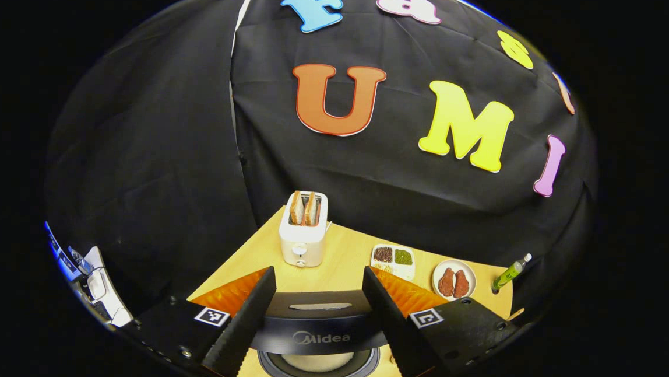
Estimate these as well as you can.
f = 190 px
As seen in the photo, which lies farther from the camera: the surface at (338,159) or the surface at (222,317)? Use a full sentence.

As for the surface at (338,159) and the surface at (222,317), the farther away is the surface at (338,159).

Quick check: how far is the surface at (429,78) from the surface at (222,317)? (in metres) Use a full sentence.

The surface at (429,78) and the surface at (222,317) sit about 0.667m from each other.

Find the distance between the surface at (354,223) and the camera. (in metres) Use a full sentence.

The camera sees the surface at (354,223) at a depth of 0.758m.

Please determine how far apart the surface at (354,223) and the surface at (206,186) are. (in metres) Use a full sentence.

From the surface at (354,223) to the surface at (206,186) it is 0.669m.

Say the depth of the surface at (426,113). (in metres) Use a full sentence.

The depth of the surface at (426,113) is 0.481m.

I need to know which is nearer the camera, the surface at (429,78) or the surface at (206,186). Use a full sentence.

In the comparison between the surface at (429,78) and the surface at (206,186), the closer to the camera is the surface at (429,78).

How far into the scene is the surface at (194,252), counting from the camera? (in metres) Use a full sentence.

As far as I can tell, the surface at (194,252) is 0.694m from the camera.

